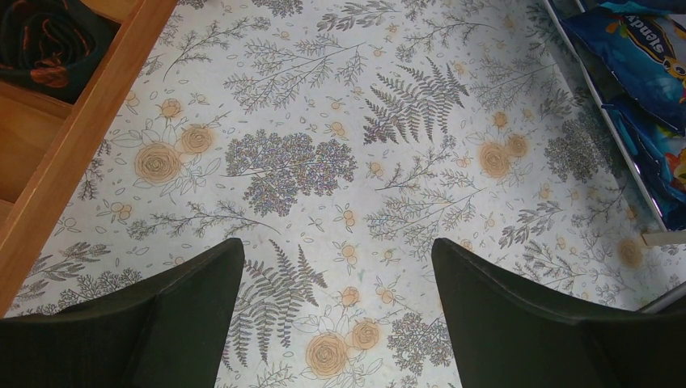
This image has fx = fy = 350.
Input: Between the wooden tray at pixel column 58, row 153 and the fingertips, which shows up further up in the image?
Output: the wooden tray at pixel column 58, row 153
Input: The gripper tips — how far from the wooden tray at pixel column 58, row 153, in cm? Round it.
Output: 24
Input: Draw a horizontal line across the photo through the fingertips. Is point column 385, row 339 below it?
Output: yes
